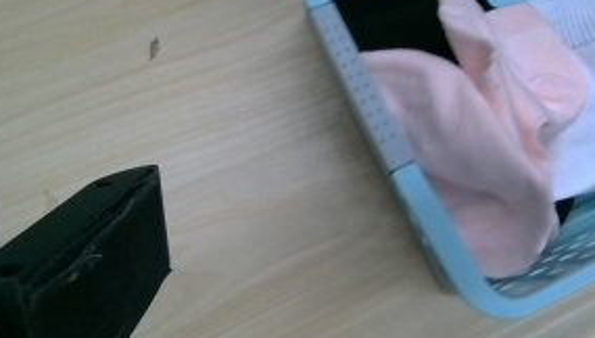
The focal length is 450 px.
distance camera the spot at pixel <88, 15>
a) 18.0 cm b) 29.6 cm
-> b)
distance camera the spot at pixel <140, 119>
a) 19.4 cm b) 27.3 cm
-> b)
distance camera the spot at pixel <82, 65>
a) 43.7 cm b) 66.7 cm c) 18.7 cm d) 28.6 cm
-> d)
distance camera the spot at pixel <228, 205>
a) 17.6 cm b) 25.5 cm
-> b)
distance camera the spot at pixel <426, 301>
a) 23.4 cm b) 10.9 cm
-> a)
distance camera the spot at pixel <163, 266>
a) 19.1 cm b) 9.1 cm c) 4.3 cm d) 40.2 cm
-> b)
